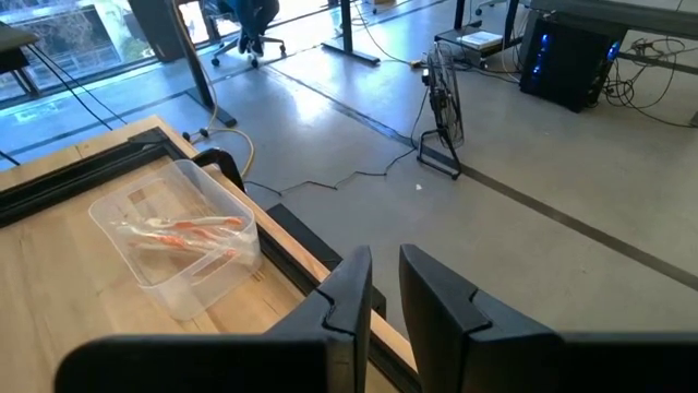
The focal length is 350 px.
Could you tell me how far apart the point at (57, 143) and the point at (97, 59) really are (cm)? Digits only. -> 119.0
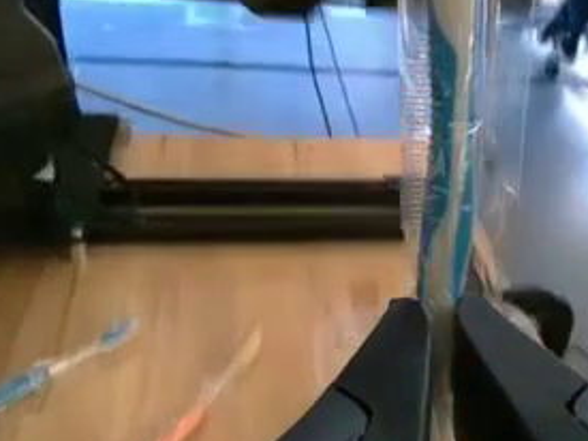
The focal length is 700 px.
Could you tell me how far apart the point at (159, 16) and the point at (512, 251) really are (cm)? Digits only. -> 219.3
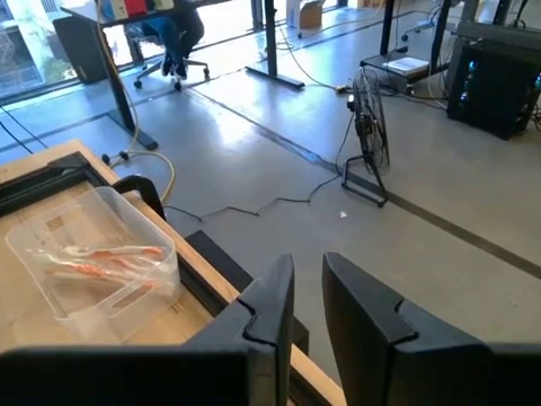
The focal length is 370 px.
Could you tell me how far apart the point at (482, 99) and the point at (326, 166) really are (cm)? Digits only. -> 118.0
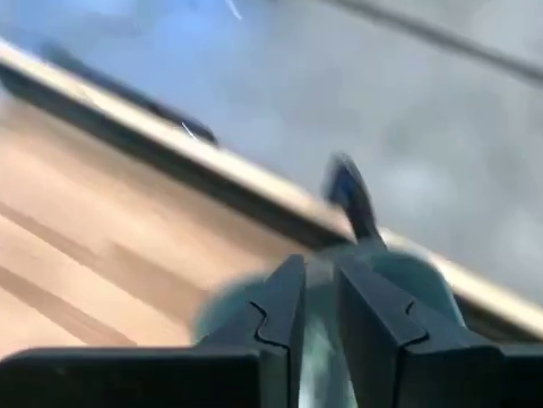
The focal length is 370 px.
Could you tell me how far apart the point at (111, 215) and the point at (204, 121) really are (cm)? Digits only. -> 113.9
